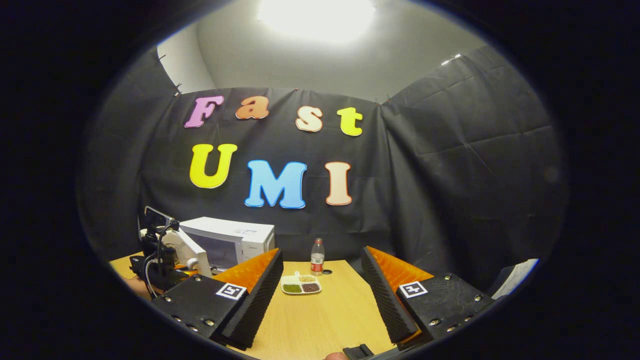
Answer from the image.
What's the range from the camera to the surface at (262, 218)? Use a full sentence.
From where the picture was taken, the surface at (262, 218) is about 85.2 cm away.
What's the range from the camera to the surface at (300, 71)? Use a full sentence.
From where the picture was taken, the surface at (300, 71) is about 164.4 cm away.
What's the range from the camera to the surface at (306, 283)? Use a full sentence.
From where the picture was taken, the surface at (306, 283) is about 54.4 cm away.
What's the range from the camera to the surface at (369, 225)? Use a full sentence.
From where the picture was taken, the surface at (369, 225) is about 96.3 cm away.
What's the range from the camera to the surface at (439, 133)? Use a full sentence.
From where the picture was taken, the surface at (439, 133) is about 65.5 cm away.
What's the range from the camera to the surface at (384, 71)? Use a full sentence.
From where the picture was taken, the surface at (384, 71) is about 142.0 cm away.
